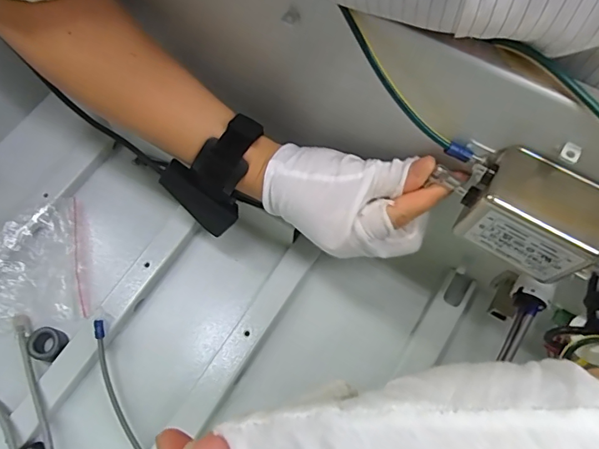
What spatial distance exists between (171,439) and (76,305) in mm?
298

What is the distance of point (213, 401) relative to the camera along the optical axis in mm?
349

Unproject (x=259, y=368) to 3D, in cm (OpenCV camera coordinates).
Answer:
(-3.5, 12.2, 37.2)

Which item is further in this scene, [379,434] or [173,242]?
[173,242]

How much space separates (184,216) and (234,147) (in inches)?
4.91

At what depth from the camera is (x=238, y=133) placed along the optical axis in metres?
0.32

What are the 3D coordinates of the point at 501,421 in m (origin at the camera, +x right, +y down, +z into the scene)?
(0.046, 0.045, 0.106)

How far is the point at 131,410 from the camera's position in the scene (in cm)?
35.1

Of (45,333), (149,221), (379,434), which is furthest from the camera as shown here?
(149,221)

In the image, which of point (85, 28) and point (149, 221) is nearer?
point (85, 28)

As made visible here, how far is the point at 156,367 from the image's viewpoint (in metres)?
0.37

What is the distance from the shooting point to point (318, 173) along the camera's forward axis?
0.980 ft

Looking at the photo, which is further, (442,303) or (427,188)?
(442,303)

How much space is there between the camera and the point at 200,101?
0.31m

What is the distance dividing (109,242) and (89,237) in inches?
0.81

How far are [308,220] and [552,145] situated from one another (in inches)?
5.59

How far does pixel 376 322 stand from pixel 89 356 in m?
0.25

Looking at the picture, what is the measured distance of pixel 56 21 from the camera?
0.899 feet

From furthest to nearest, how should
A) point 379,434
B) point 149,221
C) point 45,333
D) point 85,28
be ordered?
point 149,221, point 45,333, point 85,28, point 379,434

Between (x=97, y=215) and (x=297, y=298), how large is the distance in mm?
209

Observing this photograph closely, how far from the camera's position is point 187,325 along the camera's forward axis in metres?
0.39

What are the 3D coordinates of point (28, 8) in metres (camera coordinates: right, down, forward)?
(-0.169, -0.135, 0.266)

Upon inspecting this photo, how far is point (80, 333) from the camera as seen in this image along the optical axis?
0.37 metres
